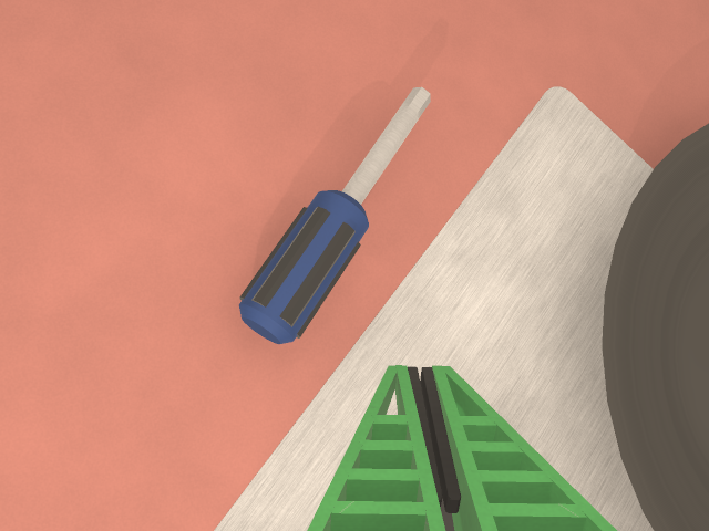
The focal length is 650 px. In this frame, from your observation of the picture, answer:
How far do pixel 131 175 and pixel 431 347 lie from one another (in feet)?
0.39

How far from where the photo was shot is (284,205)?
227 mm

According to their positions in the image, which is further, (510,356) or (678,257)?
(678,257)

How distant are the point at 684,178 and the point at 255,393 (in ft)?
0.60

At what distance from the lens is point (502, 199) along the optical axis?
0.836 ft

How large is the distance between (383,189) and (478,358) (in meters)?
0.07

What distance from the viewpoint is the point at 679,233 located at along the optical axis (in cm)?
26.5

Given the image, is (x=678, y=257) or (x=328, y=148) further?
(x=678, y=257)

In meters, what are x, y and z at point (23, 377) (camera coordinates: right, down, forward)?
(-0.099, 0.034, 0.190)

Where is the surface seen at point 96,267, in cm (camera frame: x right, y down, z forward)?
(-8.2, 0.1, 20.3)

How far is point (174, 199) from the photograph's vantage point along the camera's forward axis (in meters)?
0.21

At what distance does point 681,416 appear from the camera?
10.08 inches

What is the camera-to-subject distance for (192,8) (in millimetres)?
229

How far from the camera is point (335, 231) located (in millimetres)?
208

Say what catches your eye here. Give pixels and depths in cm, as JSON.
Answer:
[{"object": "screwdriver", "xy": [321, 241], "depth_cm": 20.6}]

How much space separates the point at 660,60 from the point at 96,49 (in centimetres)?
23.4

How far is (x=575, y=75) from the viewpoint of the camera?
0.28 metres
